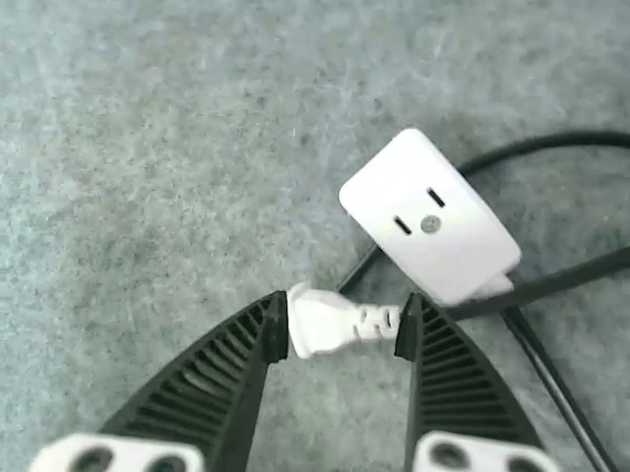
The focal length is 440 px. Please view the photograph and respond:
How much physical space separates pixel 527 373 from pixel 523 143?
0.071 metres

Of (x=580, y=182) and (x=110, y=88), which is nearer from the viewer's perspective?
(x=580, y=182)

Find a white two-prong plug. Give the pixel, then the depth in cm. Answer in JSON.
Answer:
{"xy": [336, 325], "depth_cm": 13.9}

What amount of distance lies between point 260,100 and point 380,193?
7.6 cm

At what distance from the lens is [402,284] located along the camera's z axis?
0.494ft

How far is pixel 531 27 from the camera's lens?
141mm

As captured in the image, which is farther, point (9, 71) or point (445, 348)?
point (9, 71)

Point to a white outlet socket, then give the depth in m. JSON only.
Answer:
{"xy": [429, 215], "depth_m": 0.123}

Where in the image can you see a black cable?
(552, 142)

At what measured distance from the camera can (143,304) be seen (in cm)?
18.7

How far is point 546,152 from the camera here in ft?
0.451

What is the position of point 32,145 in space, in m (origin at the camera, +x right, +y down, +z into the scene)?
(-0.141, -0.044, 0.215)

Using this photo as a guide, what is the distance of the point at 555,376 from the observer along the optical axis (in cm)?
13.3

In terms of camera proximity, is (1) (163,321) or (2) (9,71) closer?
(1) (163,321)

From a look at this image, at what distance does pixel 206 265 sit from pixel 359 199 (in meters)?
0.082

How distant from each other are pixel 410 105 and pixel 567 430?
113 mm

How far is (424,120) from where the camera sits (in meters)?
0.151

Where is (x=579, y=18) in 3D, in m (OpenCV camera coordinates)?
(0.078, -0.067, 0.136)

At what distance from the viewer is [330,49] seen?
0.538ft

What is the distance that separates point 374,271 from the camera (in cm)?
15.4
